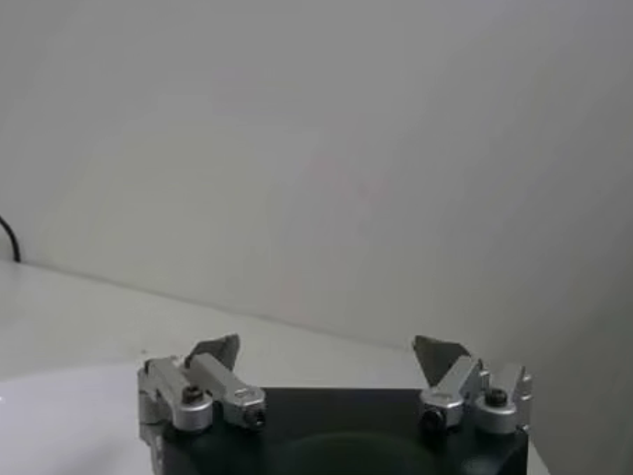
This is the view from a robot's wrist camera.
What's the range from the camera to pixel (405,42)? No need to be exact. Say it as you would aloud.
Fifty-one centimetres
Find the depth of pixel (4,28). No need to be exact. Say it as you would aloud.
Fifty-seven centimetres
camera to pixel (461,60) distance pls
No need to be exact. Say it as you would aloud.
Fifty-one centimetres
how far apart pixel (4,28) and pixel (157,109)
No need to be exact. Say it as you would aloud.
Twenty-three centimetres
What's the distance from my viewpoint to pixel (284,53)? No need to be exact. Say it as you would aloud.
Fifty-three centimetres
Along the viewing direction, how far away is pixel (157,109)? No need to be exact. Say it as you would aloud.
Fifty-six centimetres
